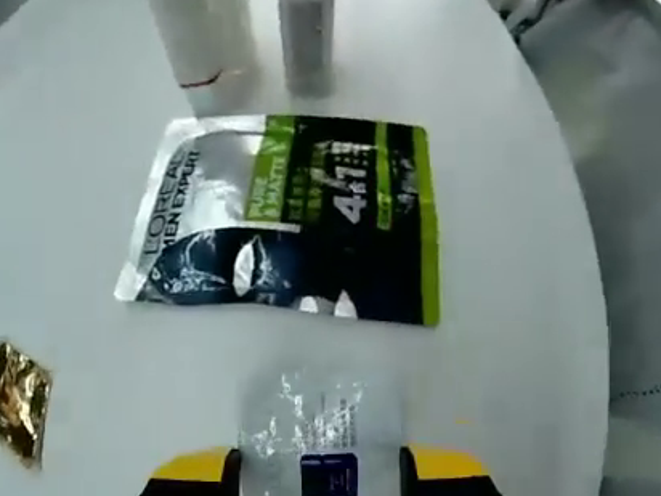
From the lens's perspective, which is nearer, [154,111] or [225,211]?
[225,211]

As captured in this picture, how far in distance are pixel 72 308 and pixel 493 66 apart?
13.92 inches

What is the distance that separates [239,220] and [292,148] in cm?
5.2

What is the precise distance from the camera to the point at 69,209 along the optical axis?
0.169 metres

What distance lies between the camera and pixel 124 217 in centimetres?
16.7

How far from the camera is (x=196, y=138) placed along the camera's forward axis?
0.187m

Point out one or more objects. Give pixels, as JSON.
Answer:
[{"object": "small clear sachet", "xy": [310, 464]}, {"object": "white table", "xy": [2, 201]}, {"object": "gold sachet", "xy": [20, 400]}]

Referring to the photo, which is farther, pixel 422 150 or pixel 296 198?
pixel 422 150

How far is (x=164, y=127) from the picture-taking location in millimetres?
194

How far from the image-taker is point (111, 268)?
15.4 cm

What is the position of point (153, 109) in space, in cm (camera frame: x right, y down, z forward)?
(-12.1, -10.3, 20.2)

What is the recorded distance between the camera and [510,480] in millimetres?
120

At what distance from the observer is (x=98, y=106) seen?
208 millimetres

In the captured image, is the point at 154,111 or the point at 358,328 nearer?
the point at 358,328

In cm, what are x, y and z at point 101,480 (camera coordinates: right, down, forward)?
(-11.4, 11.0, 10.9)

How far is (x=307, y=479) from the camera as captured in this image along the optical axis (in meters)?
0.104

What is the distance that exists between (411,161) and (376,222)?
0.156 feet

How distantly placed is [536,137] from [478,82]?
2.41 inches
